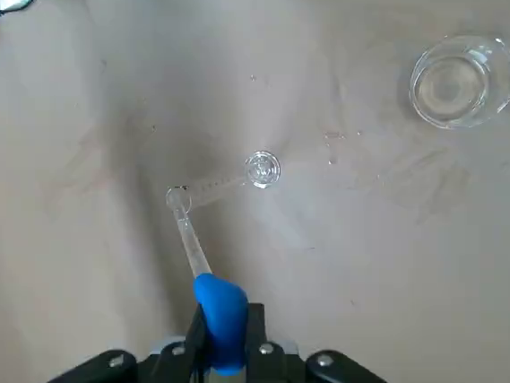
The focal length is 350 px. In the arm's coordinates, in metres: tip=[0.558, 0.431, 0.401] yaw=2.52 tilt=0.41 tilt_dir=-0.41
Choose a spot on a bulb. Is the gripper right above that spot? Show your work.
Bulb: pixel (221, 314)
Where the gripper would land: (351, 184)
Error right in the image ≈ 0.006 m (measured in the arm's xy plane; from this camera angle, the point appears left of the landing spot)
Error up in the image ≈ 0.015 m (measured in the arm's xy plane; from this camera angle, the point appears below the landing spot)
Image right, in the arm's axes = (cos(yaw), sin(yaw)) = (cos(2.52), sin(2.52)) = (-0.813, 0.582)
Image up, in the arm's axes = (-sin(yaw), cos(yaw)) = (-0.582, -0.813)
Move = error right × image right + error up × image up = 0.006 × (-0.813, 0.582) + 0.015 × (-0.582, -0.813) = (-0.014, -0.009) m
Target = tip + move = (0.558, 0.431) + (-0.014, -0.009) = (0.544, 0.422) m
Length of the move = √((-0.014)² + (-0.009)²) = 0.017 m
Lined up (within 0.02 m)? 0.017 < 0.02, so yes
